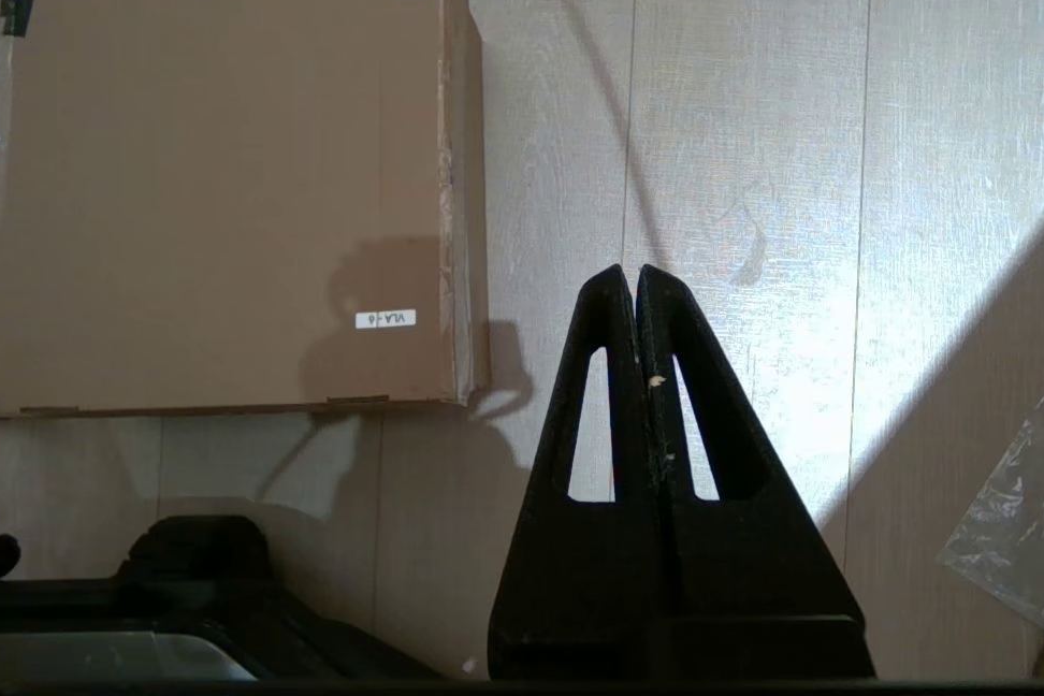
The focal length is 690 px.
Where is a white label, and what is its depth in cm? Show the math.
Pixel: (387, 318)
Endpoints: (353, 321), (416, 317)
Apparent span = sqrt((416 - 353)**2 + (321 - 317)**2) = 63 px
True span ~ 4.3 cm
Depth = focal length * true span / apparent span = 690 * 4.3 / 63 = 47.1 cm
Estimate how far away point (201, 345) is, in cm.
47.2
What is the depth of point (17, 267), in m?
0.484
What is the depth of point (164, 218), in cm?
48.4
